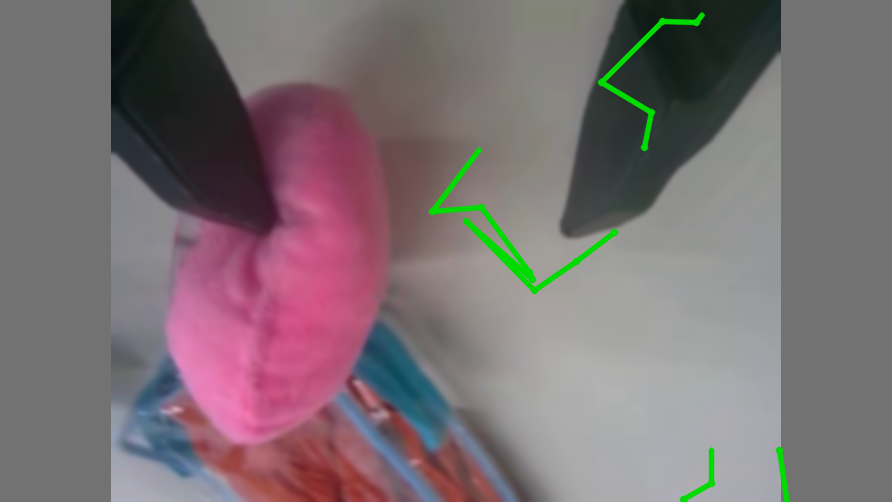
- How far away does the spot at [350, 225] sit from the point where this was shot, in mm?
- 86 mm.
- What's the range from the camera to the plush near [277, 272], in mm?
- 85 mm.
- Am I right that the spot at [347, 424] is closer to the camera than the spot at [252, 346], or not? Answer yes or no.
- No.
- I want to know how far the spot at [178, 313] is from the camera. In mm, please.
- 92 mm.
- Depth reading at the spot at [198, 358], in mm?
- 91 mm.
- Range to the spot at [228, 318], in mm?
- 87 mm.
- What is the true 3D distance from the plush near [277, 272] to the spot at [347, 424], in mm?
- 97 mm.
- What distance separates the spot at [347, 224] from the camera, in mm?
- 86 mm.
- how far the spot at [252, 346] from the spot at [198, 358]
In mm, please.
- 16 mm.
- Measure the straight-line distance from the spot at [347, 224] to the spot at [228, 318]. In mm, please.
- 32 mm.
